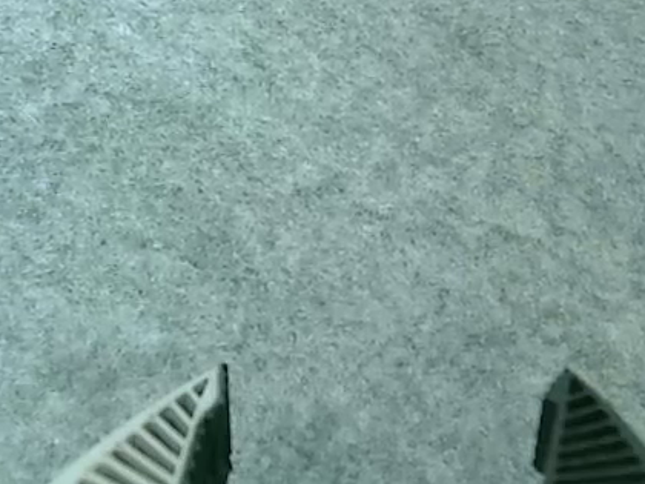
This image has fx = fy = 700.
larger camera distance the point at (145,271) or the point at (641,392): The point at (641,392).
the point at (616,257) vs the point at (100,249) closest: The point at (100,249).
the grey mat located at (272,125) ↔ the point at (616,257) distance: 11cm.
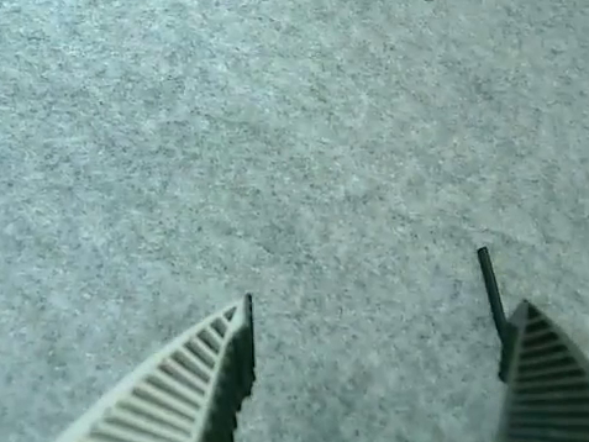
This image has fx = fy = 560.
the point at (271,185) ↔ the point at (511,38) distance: 13cm.
